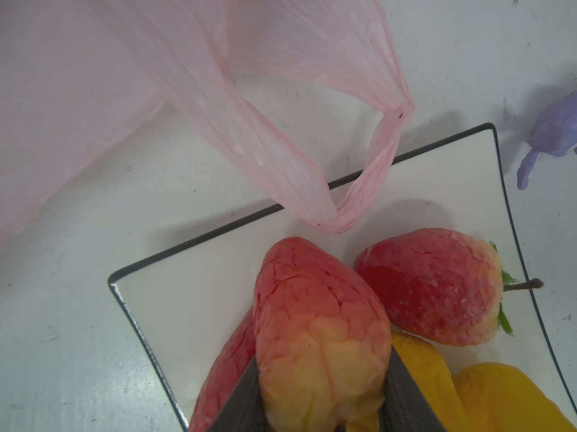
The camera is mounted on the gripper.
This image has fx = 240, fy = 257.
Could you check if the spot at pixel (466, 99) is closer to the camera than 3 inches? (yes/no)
No
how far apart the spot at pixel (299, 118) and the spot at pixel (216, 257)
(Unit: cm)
~9.4 centimetres
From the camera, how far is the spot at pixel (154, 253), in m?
~0.140 metres
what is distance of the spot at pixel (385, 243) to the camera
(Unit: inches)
~5.4 inches
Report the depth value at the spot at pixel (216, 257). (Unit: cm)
~14.0 centimetres
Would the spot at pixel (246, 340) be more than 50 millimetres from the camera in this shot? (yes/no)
Yes
